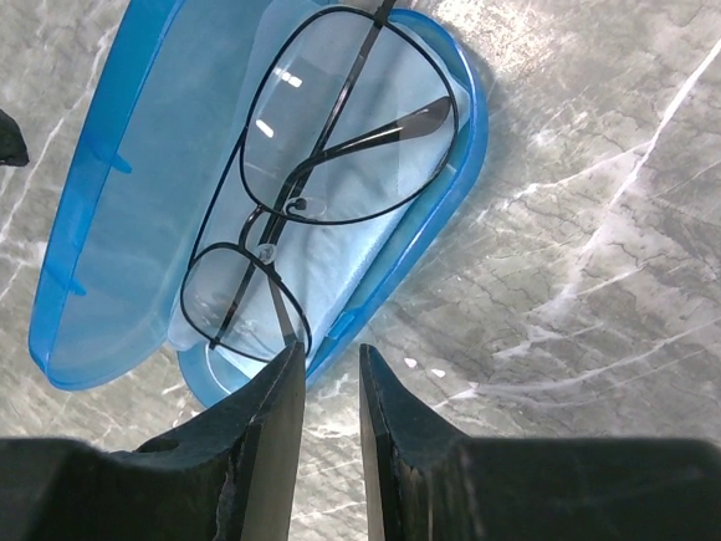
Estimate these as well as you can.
The gripper's remaining advance to be level with the blue case @ 121,241 is 1.6 centimeters.
To grasp the blue case @ 121,241, the jaws have to slide left.
